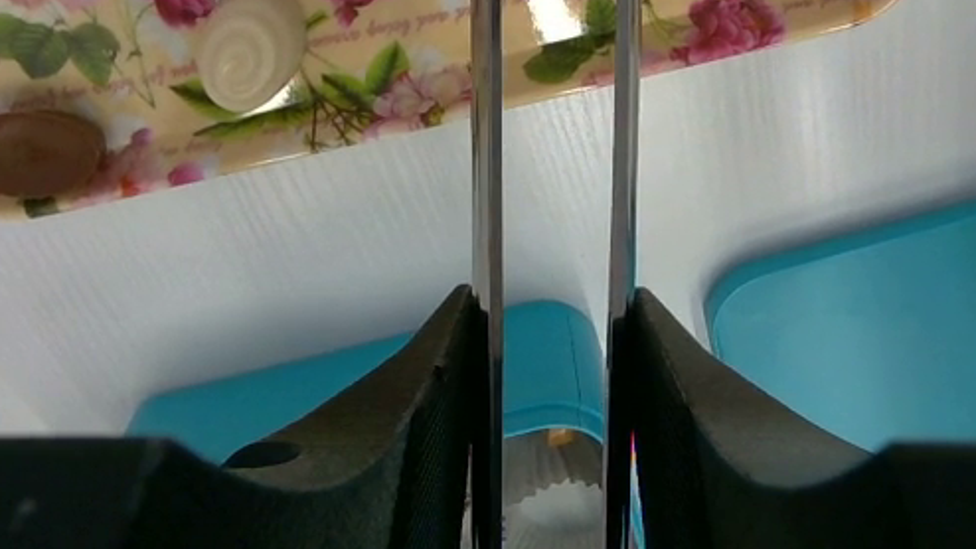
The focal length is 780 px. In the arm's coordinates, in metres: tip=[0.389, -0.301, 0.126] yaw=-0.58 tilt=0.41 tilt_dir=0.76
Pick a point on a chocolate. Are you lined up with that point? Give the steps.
Chocolate: pixel (16, 153)
Where the gripper would land: (521, 110)
Error right in the picture ≈ -0.142 m
Error up in the picture ≈ -0.001 m
Picture right, in the arm's axes = (cos(yaw), sin(yaw)) = (cos(-0.58), sin(-0.58)) = (0.836, -0.548)
Picture up, in the arm's axes = (-sin(yaw), cos(yaw)) = (0.548, 0.836)
Move = error right * picture right + error up * picture up = -0.142 * (0.836, -0.548) + (-0.001) * (0.548, 0.836) = (-0.119, 0.077) m
Target = tip + move = (0.389, -0.301) + (-0.119, 0.077) = (0.270, -0.224) m
Distance to move = sqrt((-0.119)^2 + 0.077^2) = 0.142 m
Lined up (within 0.02 m)? 0.142 >= 0.02, so no
